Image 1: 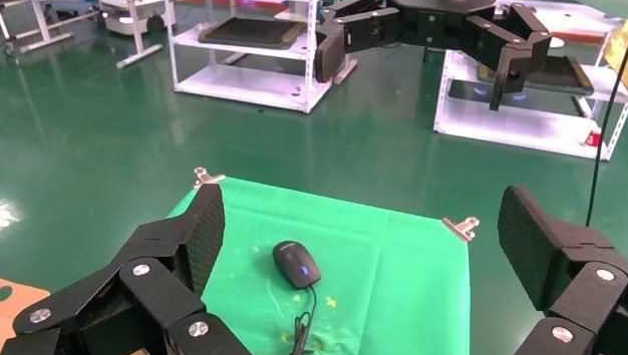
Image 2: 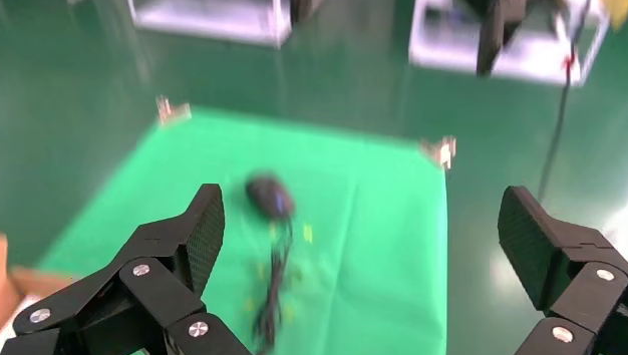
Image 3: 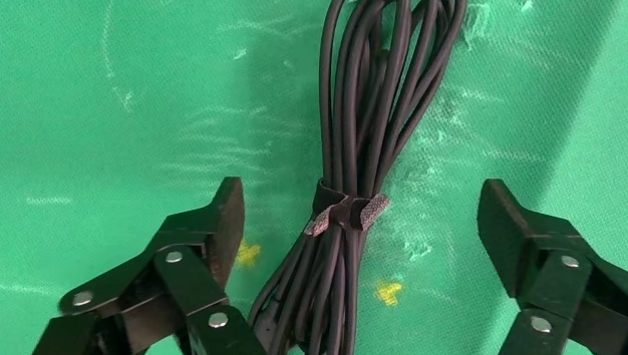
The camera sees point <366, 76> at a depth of 0.15 metres.
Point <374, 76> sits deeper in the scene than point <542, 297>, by 0.06 metres.
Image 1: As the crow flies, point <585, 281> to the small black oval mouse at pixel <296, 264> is 0.64 metres.
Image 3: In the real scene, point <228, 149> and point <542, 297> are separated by 0.12 metres, point to point.
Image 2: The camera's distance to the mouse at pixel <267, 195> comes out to 0.66 metres.
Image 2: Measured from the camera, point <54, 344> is 0.09 metres away.
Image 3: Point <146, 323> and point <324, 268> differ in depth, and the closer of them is point <146, 323>.
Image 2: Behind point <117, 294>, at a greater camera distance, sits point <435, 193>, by 0.59 metres.
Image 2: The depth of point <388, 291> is 0.58 metres.
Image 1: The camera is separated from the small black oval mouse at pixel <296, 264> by 0.72 metres.
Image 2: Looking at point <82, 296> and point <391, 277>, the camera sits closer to point <82, 296>.
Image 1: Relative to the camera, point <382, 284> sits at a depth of 0.73 metres.
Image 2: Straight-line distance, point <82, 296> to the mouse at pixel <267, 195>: 0.56 metres.
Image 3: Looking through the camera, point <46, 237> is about 0.19 metres away.
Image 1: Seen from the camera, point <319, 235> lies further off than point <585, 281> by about 0.73 metres.
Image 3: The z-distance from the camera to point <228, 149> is 0.17 metres.
